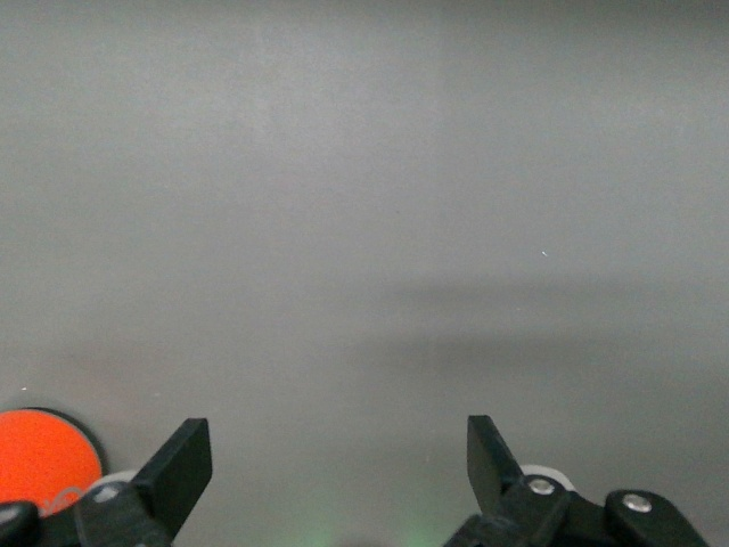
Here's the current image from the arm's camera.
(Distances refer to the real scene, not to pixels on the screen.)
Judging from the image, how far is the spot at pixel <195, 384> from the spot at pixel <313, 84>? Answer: 42.0 cm
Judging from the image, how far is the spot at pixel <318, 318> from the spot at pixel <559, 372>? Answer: 33.2 cm
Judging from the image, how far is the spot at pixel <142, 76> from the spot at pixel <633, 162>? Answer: 59.6 cm
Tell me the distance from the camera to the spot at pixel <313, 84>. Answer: 51.6 cm
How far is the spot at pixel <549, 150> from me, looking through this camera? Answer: 52.9 cm
